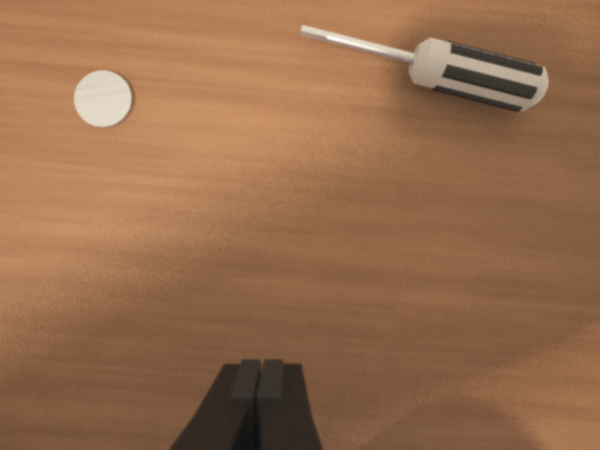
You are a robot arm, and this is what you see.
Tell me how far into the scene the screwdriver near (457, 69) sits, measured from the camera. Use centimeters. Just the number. 12
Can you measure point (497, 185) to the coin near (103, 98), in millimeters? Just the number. 155
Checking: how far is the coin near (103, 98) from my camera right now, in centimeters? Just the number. 14
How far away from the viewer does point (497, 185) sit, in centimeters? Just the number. 14
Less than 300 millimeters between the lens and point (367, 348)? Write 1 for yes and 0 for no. 1
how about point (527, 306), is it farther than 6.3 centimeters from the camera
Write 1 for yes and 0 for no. 1
